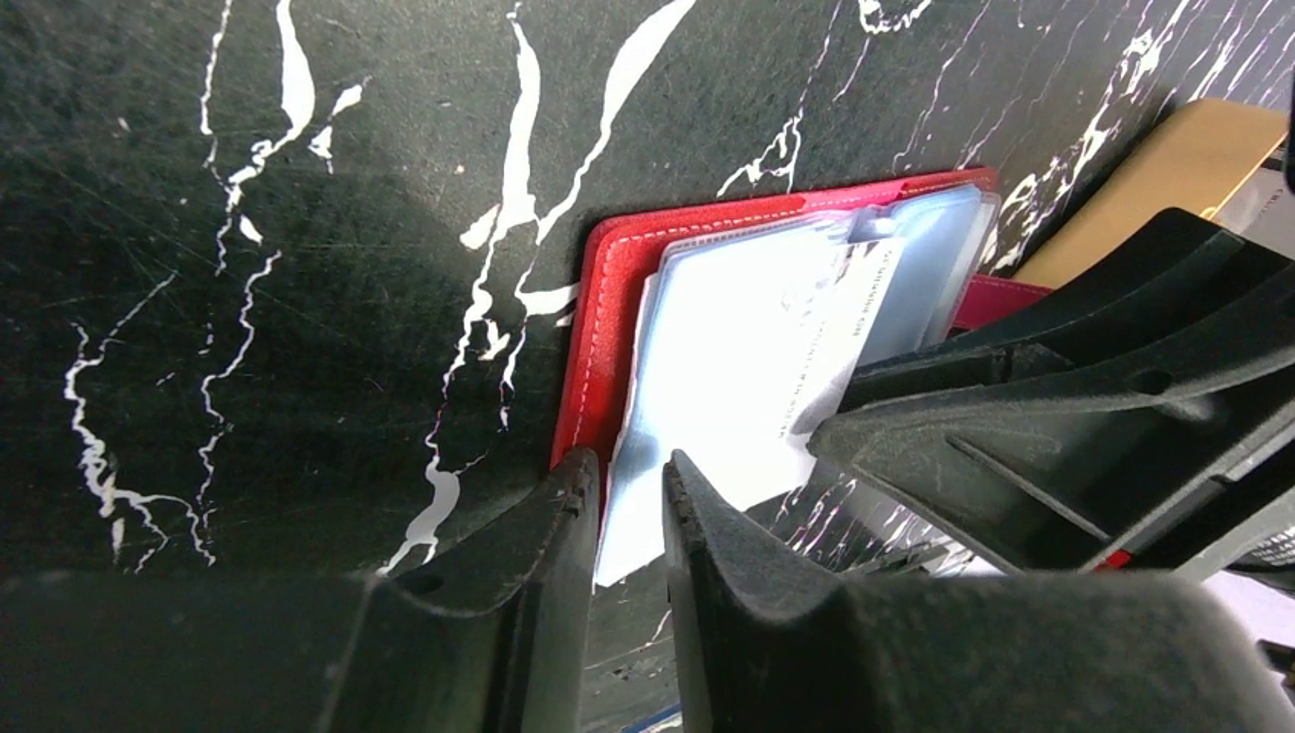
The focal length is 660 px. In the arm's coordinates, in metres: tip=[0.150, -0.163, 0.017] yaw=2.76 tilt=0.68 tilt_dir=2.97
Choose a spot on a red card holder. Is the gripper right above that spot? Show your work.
Red card holder: pixel (626, 245)
Spot straight below the gripper: (625, 451)
Error right in the image: about 0.004 m
Error up in the image: about 0.050 m
Image right, in the arm's axes = (cos(yaw), sin(yaw)) = (cos(2.76), sin(2.76)) = (-0.928, 0.372)
Image up, in the arm's axes = (-sin(yaw), cos(yaw)) = (-0.372, -0.928)
Move = error right * image right + error up * image up = 0.004 * (-0.928, 0.372) + 0.050 * (-0.372, -0.928) = (-0.022, -0.045) m
Goal = tip + move = (0.150, -0.163) + (-0.022, -0.045) = (0.128, -0.208) m
Distance to move = sqrt((-0.022)^2 + (-0.045)^2) = 0.050 m
Lined up (within 0.02 m)? 0.050 >= 0.02, so no
